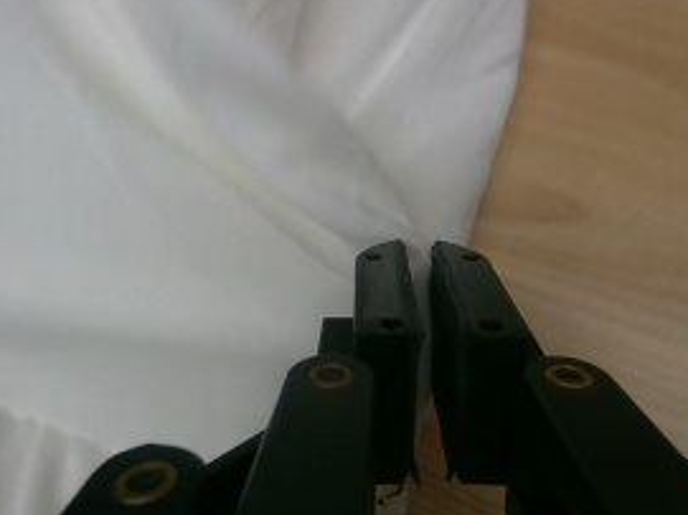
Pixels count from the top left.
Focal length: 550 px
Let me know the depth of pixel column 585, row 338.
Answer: Roughly 126 mm.
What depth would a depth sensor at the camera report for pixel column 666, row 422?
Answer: Depth: 115 mm.
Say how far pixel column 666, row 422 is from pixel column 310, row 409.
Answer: I'd say 90 mm.
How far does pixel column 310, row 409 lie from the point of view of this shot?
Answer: Around 65 mm.
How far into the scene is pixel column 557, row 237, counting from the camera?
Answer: 137 mm from the camera.
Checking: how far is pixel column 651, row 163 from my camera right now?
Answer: It's 142 mm away.
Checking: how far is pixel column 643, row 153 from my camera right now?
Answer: Looks like 144 mm.
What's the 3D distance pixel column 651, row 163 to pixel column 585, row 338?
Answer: About 53 mm.
